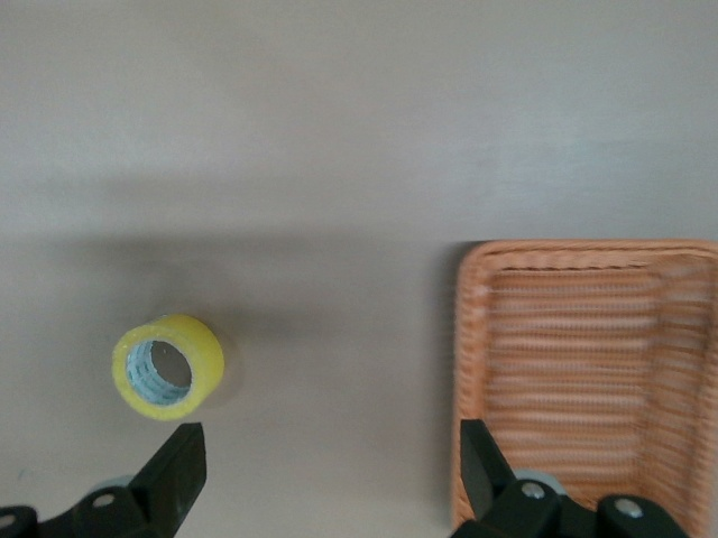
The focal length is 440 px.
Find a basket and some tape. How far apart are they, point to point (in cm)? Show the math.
Basket: pixel (587, 336), depth ≈ 45.8 cm
Tape: pixel (150, 395), depth ≈ 47.3 cm
Difference across the image ≈ 47.5 cm
Depth difference = 47.3 - 45.8 = 1.5 cm
Distance = sqrt(difference across the image^2 + depth difference^2) = sqrt(47.5^2 + 1.5^2) = 47.5 cm
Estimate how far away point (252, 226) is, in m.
0.473
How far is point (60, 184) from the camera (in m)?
0.485
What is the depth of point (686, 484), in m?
0.429
